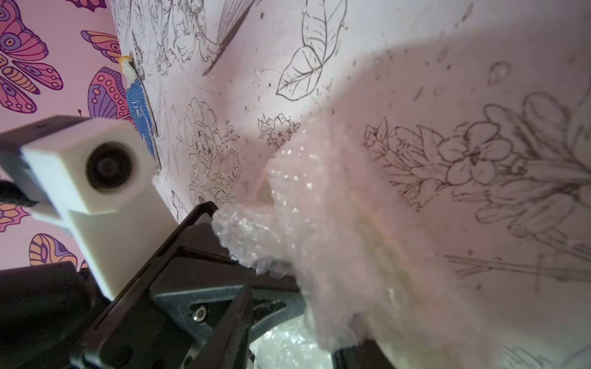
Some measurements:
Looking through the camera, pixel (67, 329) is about 13 cm away.
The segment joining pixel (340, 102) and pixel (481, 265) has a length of 9 cm.
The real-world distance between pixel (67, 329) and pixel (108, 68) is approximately 60 cm.
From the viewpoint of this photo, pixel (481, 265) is 8 cm away.
